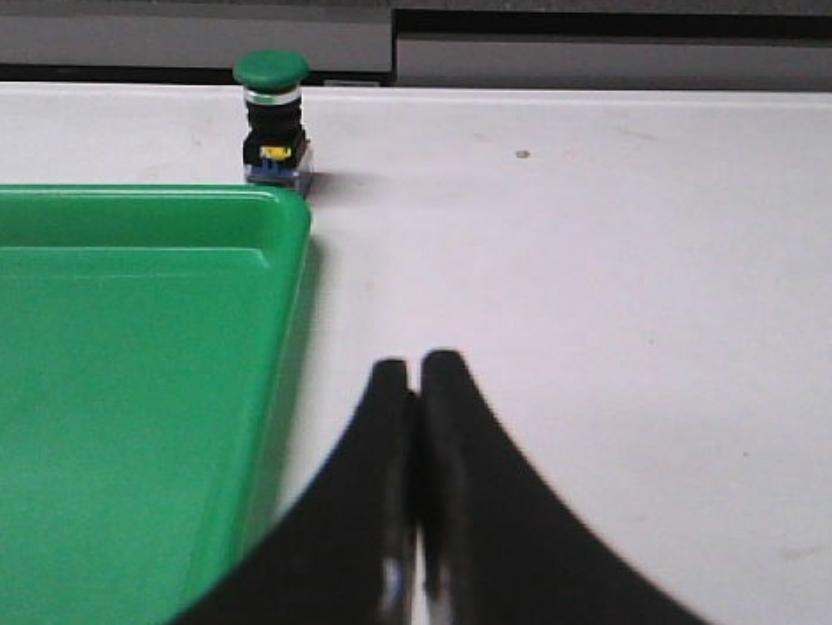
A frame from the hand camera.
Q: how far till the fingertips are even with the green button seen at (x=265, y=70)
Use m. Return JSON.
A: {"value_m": 0.334}
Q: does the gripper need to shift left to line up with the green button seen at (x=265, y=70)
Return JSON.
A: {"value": true}
